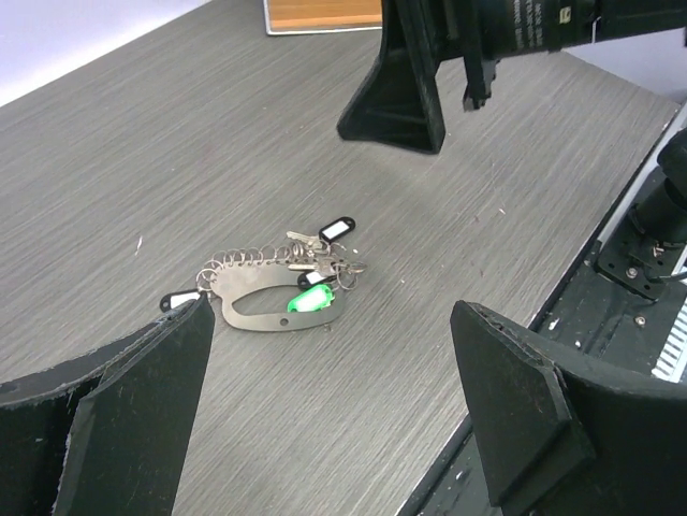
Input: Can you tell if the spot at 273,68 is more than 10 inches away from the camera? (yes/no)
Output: Yes
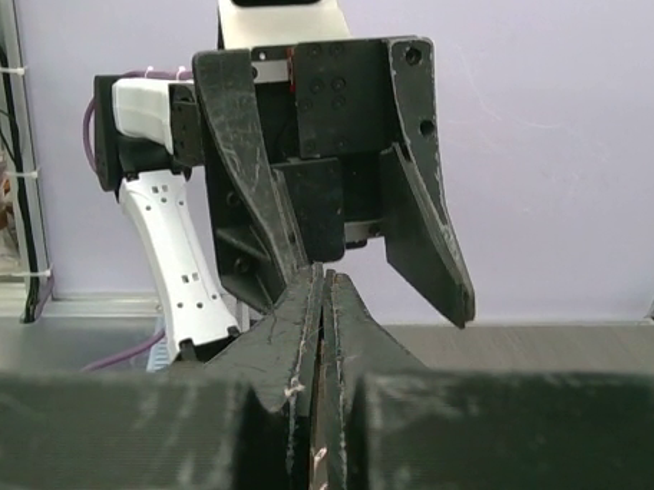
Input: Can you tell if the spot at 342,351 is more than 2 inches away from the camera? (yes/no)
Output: Yes
